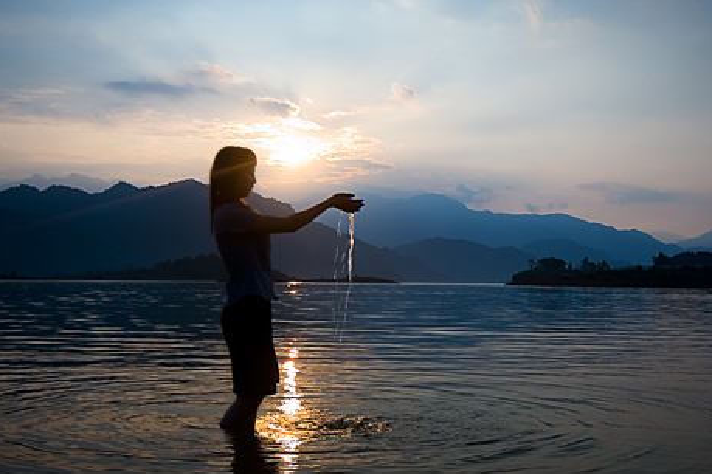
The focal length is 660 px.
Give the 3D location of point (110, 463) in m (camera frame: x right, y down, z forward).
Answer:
(-2.34, 2.18, 6.40)

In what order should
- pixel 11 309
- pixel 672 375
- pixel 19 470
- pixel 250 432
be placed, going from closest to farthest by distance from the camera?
pixel 19 470, pixel 250 432, pixel 672 375, pixel 11 309

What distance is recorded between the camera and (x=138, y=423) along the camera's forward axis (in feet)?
27.2

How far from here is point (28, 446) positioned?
278 inches

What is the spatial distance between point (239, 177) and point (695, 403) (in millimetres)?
7703

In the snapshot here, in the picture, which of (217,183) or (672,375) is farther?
(672,375)

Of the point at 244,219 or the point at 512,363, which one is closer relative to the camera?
the point at 244,219

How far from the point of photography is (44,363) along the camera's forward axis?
14.7m

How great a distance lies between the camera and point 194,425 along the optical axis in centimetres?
820

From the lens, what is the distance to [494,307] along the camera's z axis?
1952 inches

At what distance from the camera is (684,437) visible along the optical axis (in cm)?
764

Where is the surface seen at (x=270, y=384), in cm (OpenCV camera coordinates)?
(-91, 160, 715)

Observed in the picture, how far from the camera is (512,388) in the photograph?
11.4 metres

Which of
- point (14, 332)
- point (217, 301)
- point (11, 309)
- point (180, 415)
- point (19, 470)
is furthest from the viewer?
point (217, 301)

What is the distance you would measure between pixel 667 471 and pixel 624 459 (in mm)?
526

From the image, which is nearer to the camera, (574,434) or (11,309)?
(574,434)

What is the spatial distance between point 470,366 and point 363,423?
6.77 m

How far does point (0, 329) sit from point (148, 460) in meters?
21.5

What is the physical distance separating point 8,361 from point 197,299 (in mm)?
46107

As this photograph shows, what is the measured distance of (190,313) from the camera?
37208mm

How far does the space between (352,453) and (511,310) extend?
39406 millimetres

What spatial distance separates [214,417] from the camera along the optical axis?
28.7 feet

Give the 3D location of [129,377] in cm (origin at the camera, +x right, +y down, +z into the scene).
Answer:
(-423, 264, 1258)
